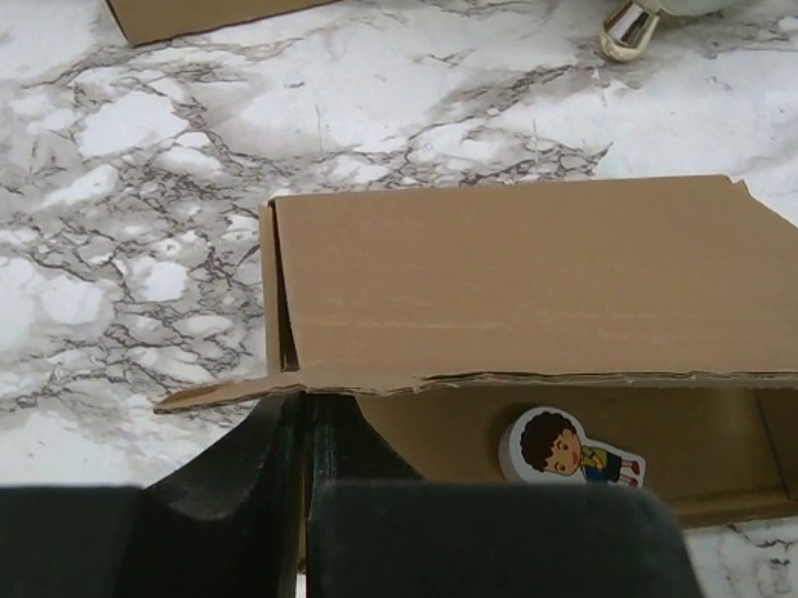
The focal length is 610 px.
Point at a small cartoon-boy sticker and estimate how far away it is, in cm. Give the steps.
Pixel: (546, 445)
Opposite edges: (502, 442), (619, 448)
Size in the image = √((619 − 502)² + (448 − 442)²) = 117 px
Real size ≈ 4.9 cm
Depth = focal length × real size / size in the image = 610 × 4.9 / 117 = 25.5 cm
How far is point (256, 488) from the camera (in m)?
0.076
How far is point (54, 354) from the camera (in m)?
0.276
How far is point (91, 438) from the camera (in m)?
0.260
